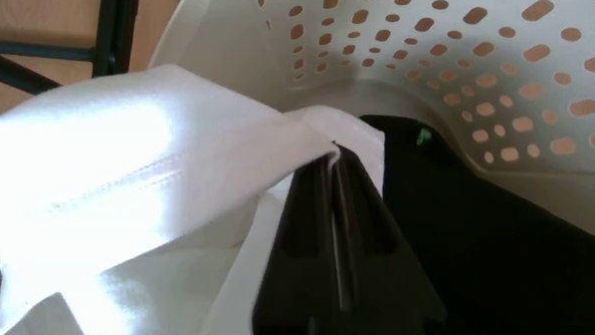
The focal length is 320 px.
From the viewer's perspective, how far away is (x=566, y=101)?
30.5 centimetres

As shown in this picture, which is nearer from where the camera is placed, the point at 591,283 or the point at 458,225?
the point at 591,283

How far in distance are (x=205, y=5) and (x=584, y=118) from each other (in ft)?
1.135

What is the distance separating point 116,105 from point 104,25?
1.436 feet

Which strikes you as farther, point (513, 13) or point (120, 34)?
point (120, 34)

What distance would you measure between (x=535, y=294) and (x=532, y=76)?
222 millimetres

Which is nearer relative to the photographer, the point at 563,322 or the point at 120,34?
the point at 563,322

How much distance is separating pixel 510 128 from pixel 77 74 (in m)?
0.606

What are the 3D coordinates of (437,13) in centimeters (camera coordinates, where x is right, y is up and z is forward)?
(13.3, 14.6, 30.5)

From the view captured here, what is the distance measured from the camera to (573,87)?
29.2cm

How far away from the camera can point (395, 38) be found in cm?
35.3

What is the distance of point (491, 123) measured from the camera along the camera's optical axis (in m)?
0.395

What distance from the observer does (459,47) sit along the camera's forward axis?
340 mm

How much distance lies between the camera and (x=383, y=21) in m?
0.324

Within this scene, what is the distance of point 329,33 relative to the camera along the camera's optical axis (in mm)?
335

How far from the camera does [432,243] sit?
0.868 ft

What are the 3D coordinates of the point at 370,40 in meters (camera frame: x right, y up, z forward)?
(0.082, 0.140, 0.358)

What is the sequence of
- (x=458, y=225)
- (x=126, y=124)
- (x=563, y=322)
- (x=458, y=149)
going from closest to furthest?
(x=126, y=124) → (x=563, y=322) → (x=458, y=225) → (x=458, y=149)

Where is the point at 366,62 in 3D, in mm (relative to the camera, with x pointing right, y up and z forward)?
(87, 131, 403)

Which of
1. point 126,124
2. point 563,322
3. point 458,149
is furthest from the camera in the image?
point 458,149

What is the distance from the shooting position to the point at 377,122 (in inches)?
17.53

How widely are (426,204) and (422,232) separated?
33 mm

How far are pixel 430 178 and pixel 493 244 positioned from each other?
0.307 feet
